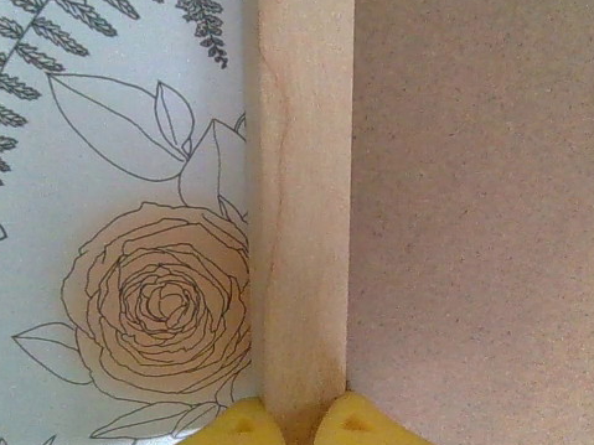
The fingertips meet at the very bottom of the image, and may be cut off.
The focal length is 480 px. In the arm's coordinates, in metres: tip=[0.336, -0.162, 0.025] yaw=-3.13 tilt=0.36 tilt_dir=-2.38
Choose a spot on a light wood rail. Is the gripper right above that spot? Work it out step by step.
Light wood rail: pixel (301, 202)
Spot straight below the gripper: (289, 409)
Error right in the image ~ 0.001 m
Error up in the image ~ 0.044 m
Image right, in the arm's axes = (cos(yaw), sin(yaw)) = (cos(-3.13), sin(-3.13)) = (-1.000, -0.012)
Image up, in the arm's axes = (-sin(yaw), cos(yaw)) = (0.012, -1.000)
Move = error right * image right + error up * image up = 0.001 * (-1.000, -0.012) + 0.044 * (0.012, -1.000) = (0.000, -0.044) m
Target = tip + move = (0.336, -0.162) + (0.000, -0.044) = (0.336, -0.206) m
Length of the move = sqrt(0.000**2 + (-0.044)**2) = 0.044 m
Lined up (within 0.02 m)? 0.044 >= 0.02, so no
